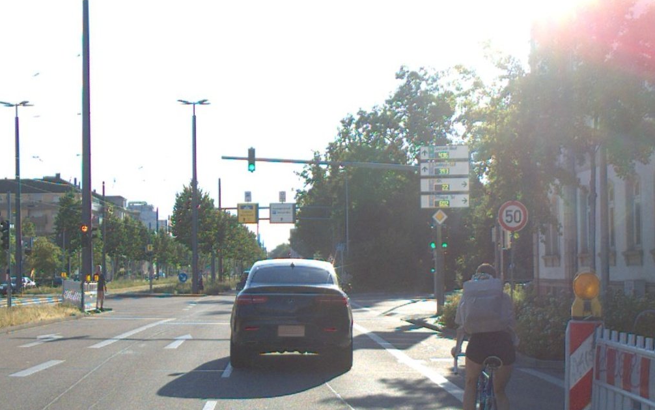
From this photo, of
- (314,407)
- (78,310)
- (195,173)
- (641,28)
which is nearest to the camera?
(314,407)

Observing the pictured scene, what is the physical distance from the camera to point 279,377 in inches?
617

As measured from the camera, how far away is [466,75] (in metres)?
28.1

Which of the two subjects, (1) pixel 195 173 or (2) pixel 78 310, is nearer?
(2) pixel 78 310

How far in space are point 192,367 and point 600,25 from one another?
9.69 meters

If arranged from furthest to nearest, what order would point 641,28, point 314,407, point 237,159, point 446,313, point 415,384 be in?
point 237,159
point 446,313
point 641,28
point 415,384
point 314,407

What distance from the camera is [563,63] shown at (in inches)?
807

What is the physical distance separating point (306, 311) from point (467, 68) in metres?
13.5

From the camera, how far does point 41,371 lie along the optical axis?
16317 mm

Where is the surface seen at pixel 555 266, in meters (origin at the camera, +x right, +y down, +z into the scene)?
(8.22, 2.14, 38.04)

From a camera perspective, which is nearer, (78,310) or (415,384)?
(415,384)

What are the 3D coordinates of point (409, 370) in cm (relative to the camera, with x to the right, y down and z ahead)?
(133, 255, 1692)

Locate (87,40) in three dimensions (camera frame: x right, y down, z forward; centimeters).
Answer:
(-922, -598, 4060)

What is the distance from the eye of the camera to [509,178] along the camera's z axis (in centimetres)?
2725

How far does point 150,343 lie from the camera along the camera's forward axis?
22576 millimetres

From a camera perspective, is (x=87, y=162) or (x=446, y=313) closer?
(x=446, y=313)

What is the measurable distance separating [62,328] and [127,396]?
53.1 feet

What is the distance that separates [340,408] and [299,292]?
422 cm

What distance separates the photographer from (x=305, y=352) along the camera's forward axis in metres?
16.8

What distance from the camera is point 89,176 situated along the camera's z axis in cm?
4026

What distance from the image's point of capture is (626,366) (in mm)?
7444

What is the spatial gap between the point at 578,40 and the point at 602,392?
12931 millimetres

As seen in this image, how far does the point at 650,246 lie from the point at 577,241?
279 inches
